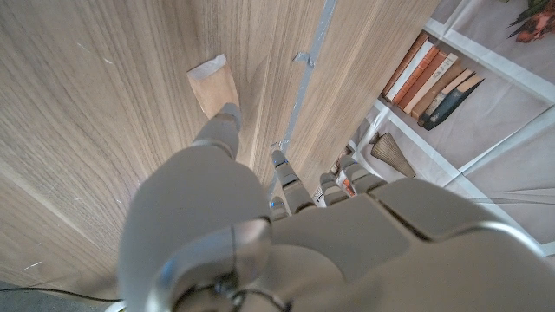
Tell me which of pixel column 271, row 41 and pixel column 126, row 89 sits nearer to the lens.

pixel column 126, row 89

Could you check which is nearer to the camera, pixel column 165, row 39 or pixel column 91, row 210?

pixel column 165, row 39

I'm trying to figure out if pixel column 215, row 62 or pixel column 493, row 159 is closer to the camera. Which?

pixel column 215, row 62

Say whether pixel column 210, row 48 is located less than 40 cm from the camera that shot this. Write 1 for yes and 0 for no.

1

need distance pixel column 165, row 39 to pixel column 126, row 89
Report lengths in centimetres. Round it.

6 cm

